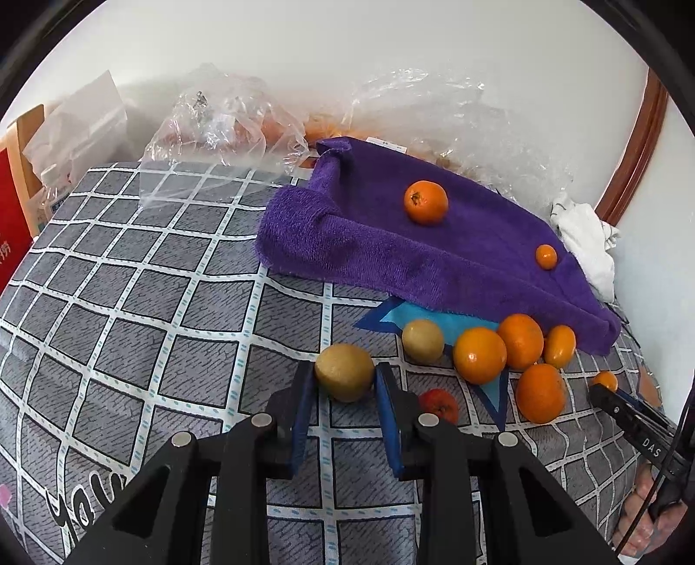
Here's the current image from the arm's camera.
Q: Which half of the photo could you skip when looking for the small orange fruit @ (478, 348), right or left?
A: left
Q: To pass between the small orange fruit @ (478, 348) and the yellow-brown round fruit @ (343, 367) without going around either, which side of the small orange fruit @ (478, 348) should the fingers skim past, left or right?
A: left
